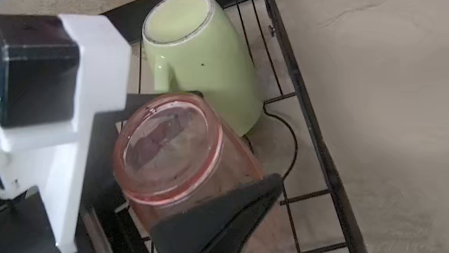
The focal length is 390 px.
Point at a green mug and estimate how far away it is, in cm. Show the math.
Position in the image: (198, 57)
Opposite edges: (153, 80), (248, 53)
Apparent span = sqrt((248 - 153)^2 + (80 - 53)^2) = 99 px
Real span ≈ 7.9 cm
Depth = focal length * real span / apparent span = 390 * 7.9 / 99 = 31.1 cm
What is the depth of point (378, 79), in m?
0.351
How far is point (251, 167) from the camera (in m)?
0.224
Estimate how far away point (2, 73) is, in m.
0.129
